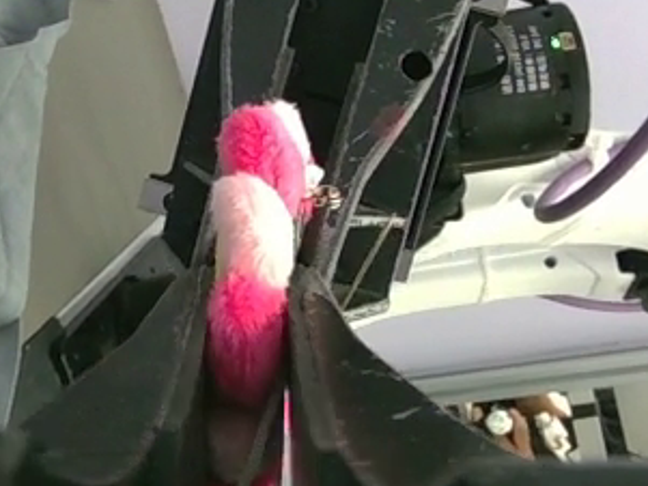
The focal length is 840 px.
The spot at (147, 482) is how far from the camera? [centimeters]
It's roughly 6.0 cm from the lens.
I'd like to know the distance between the spot at (147, 7) and the spot at (147, 482). [centimeters]
Roughly 75.9 cm.
The spot at (37, 61) is how far from the camera? [centimeters]
Somewhere near 50.2 cm.
How far away does the spot at (272, 224) sit from the point where this was shot? [centimeters]
I'd say 12.5 cm.
From where the camera stands, is the spot at (147, 7) or the spot at (565, 46) closer?
The spot at (565, 46) is closer.
